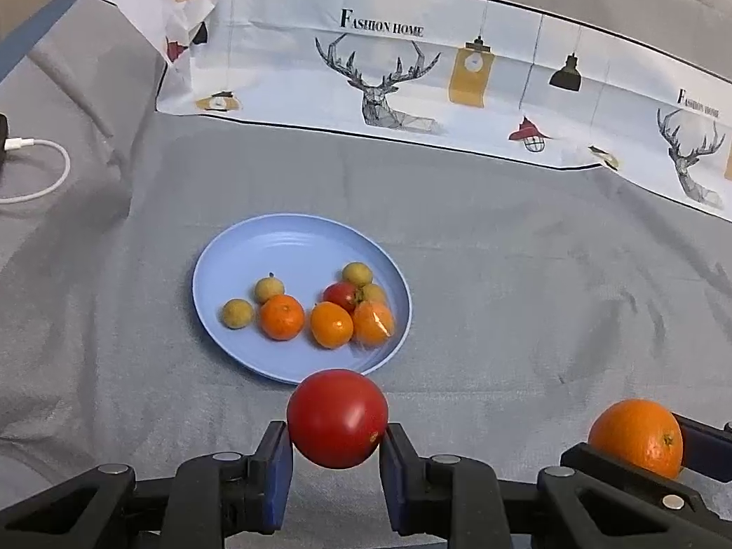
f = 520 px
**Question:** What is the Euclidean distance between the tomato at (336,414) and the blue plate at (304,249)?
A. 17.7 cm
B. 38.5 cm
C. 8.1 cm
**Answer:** B

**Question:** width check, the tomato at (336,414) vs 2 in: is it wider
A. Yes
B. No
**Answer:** B

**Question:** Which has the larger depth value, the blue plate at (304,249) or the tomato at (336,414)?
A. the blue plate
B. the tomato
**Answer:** A

